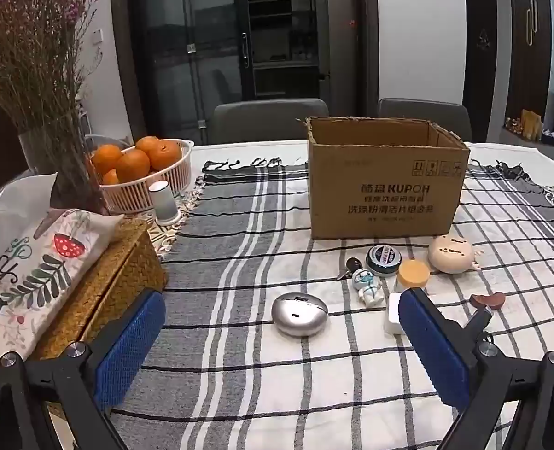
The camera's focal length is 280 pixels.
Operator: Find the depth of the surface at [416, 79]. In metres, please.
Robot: 1.339 metres
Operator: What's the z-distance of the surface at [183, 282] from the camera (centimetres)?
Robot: 37.1 centimetres
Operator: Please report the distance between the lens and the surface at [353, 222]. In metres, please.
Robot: 0.396 metres
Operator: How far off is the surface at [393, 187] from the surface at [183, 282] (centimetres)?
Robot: 31.4 centimetres
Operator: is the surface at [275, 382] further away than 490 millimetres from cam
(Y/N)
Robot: N
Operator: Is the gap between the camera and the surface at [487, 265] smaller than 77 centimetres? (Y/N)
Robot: Y
